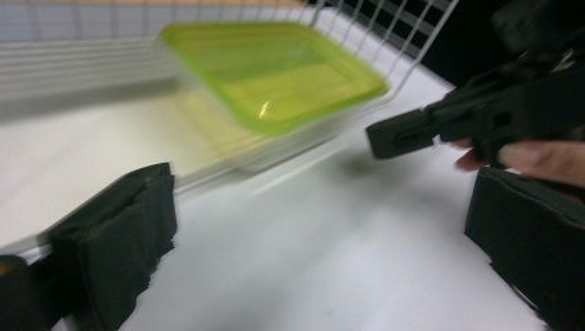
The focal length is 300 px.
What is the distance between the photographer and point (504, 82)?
0.610 ft

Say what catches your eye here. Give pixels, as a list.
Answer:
- green lid [272, 72]

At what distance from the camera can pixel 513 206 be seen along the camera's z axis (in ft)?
0.228

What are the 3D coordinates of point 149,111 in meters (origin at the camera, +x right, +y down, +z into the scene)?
(-0.096, -0.037, 0.203)

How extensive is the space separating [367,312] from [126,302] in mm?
140

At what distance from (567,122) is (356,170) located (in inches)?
5.42

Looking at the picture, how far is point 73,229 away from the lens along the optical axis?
60 mm

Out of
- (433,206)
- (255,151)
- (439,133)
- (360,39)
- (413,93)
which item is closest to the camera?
(439,133)

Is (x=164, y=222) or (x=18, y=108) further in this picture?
(x=18, y=108)

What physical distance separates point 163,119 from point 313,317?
156 millimetres

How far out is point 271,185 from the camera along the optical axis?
21.3cm

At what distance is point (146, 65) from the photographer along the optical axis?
23.7cm

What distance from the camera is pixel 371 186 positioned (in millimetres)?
249

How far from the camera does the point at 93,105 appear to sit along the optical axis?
7.45 inches

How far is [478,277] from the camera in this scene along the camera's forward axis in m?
0.216

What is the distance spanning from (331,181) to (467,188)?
0.155 meters

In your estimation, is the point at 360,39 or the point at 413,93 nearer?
the point at 413,93

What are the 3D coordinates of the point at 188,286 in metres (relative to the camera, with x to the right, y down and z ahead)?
(-0.051, 0.060, 0.148)
